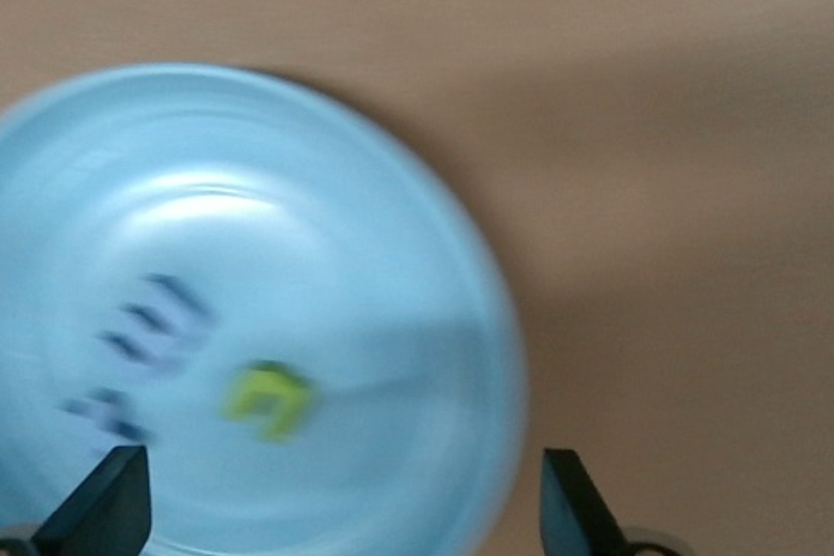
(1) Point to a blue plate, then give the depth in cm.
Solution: x=398, y=244, 21 centimetres
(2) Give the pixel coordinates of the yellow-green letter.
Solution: x=271, y=397
